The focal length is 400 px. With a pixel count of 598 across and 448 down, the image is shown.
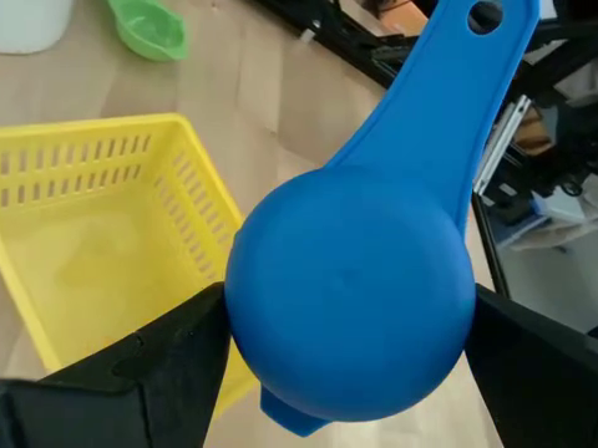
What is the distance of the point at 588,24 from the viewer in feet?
1.57

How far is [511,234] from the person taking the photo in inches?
42.18

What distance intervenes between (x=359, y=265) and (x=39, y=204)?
0.667 feet

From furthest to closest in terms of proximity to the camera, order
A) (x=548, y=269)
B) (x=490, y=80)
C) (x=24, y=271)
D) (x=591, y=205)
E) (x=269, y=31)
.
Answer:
(x=548, y=269), (x=591, y=205), (x=269, y=31), (x=24, y=271), (x=490, y=80)

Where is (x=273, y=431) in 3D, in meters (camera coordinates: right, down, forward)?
(-0.016, 0.127, 0.245)

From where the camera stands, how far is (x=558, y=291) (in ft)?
7.22

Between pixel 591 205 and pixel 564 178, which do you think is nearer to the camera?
pixel 564 178

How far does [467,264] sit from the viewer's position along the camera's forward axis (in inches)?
3.40

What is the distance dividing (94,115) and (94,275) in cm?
11.4

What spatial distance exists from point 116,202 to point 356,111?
0.32 meters

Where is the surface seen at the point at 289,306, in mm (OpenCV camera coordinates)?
(-2, 17, 84)

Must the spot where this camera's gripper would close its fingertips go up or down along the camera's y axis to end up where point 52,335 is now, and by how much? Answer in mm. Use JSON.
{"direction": "down", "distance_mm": 34}

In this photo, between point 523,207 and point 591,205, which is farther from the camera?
point 591,205

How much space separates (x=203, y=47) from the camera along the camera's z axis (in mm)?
367

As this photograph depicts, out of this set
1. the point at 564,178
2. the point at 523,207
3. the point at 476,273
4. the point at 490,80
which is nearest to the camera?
the point at 490,80

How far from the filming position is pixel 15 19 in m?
0.23

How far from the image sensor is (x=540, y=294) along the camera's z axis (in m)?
2.05

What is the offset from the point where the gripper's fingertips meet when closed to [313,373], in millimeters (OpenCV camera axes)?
(-9, 11, -26)

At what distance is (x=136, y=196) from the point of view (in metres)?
0.26

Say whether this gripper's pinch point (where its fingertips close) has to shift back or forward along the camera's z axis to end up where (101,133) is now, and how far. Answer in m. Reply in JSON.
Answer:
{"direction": "forward", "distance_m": 0.095}

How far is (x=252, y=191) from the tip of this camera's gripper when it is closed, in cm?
22.6

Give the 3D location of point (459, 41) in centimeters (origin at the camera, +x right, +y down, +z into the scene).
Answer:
(4.3, -4.9, 10.8)

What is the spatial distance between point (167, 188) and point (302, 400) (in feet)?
0.64

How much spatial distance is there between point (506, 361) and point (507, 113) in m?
0.60

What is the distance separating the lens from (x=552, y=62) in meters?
0.54
